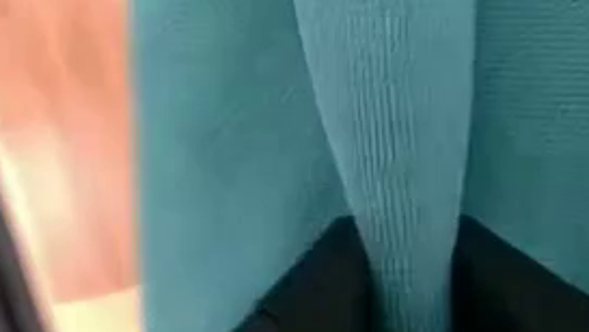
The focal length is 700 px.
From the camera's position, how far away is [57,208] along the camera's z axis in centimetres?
15.9

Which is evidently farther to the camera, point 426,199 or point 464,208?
point 464,208

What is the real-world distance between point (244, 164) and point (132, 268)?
5.6cm

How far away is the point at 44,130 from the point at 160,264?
53mm

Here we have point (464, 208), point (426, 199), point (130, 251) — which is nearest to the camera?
point (426, 199)

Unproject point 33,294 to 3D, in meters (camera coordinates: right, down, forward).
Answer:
(-0.060, 0.030, 0.169)

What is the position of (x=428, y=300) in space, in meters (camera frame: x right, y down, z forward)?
(0.017, 0.017, 0.088)

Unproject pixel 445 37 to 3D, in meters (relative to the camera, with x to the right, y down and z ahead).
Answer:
(0.020, -0.017, 0.089)

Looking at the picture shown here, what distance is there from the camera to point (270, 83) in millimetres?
106

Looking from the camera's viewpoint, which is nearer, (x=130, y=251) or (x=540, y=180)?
(x=540, y=180)

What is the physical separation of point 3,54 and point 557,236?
0.396 ft

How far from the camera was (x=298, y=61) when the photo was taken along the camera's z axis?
10.4cm

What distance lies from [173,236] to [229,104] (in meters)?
0.025

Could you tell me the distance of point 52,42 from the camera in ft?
0.491

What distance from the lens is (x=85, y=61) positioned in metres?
0.147

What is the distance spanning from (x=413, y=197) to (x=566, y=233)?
0.112 ft

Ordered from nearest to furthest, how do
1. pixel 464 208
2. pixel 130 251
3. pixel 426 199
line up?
1. pixel 426 199
2. pixel 464 208
3. pixel 130 251

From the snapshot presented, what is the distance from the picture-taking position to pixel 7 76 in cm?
15.7

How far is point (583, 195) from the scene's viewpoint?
104 millimetres

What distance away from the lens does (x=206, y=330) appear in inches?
4.63

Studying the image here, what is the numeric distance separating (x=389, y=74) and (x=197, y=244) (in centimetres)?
4.7

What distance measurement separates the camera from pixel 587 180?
0.339 ft
